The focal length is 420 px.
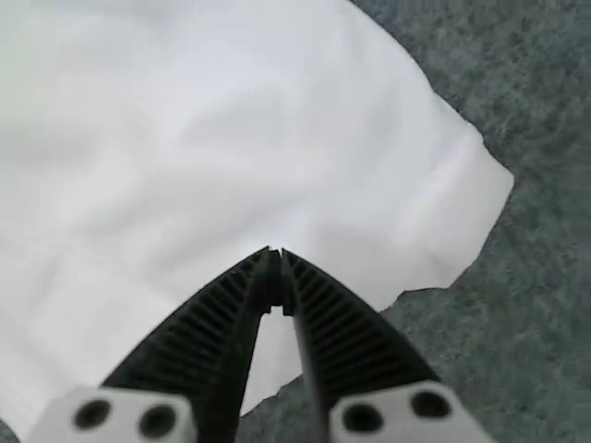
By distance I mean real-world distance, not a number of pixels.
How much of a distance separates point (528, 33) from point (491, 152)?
4.3 cm

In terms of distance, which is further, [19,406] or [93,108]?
[19,406]

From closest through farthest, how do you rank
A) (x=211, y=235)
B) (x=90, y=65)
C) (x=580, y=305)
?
1. (x=90, y=65)
2. (x=211, y=235)
3. (x=580, y=305)

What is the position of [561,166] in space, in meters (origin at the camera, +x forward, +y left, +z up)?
(0.165, -0.107, 0.019)

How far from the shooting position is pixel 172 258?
0.158 m

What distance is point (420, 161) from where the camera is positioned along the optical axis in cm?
15.6

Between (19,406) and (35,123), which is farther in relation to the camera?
(19,406)

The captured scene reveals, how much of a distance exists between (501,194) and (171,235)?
127mm

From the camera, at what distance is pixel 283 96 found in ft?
0.479

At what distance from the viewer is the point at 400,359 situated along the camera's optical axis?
0.088 meters

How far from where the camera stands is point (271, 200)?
0.512 feet

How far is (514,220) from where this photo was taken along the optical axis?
16.9 centimetres

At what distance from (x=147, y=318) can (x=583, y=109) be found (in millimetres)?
186

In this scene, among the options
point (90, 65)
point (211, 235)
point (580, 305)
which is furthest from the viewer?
point (580, 305)

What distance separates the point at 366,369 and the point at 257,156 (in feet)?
0.288

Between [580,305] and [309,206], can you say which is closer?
[309,206]

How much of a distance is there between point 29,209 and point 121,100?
0.169 feet

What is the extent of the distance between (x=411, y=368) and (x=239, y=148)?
0.310 ft

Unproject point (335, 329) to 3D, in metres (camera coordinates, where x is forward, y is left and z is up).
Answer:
(0.098, -0.011, -0.027)

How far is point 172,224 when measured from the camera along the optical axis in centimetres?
15.5

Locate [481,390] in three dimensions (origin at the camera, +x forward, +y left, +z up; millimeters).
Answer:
(194, -88, -81)

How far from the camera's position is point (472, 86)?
15.2 centimetres

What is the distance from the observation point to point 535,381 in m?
0.197
